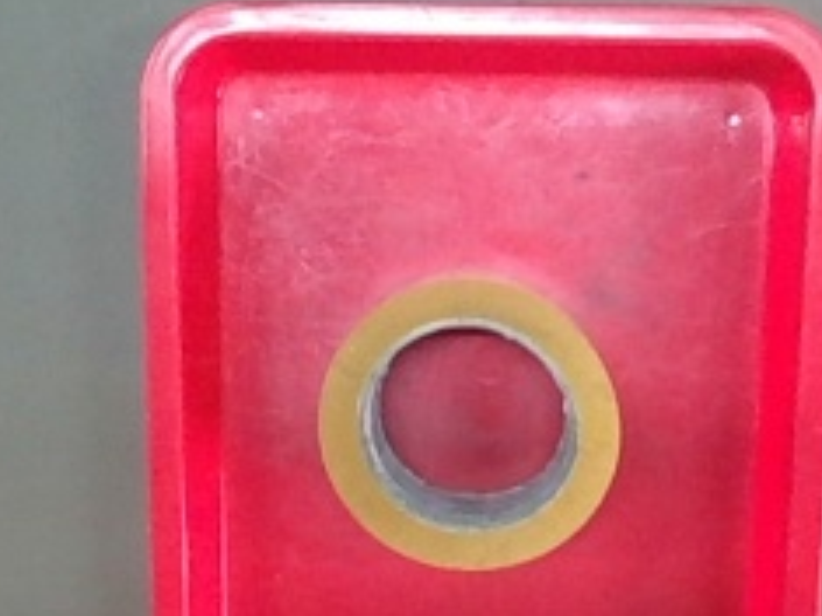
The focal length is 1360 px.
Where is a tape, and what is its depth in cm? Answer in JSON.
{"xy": [435, 526], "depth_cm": 51.2}
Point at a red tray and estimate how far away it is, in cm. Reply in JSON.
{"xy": [487, 267], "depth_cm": 54.2}
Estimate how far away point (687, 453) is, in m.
0.55
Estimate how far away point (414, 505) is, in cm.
51.9
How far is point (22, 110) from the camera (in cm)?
53.7
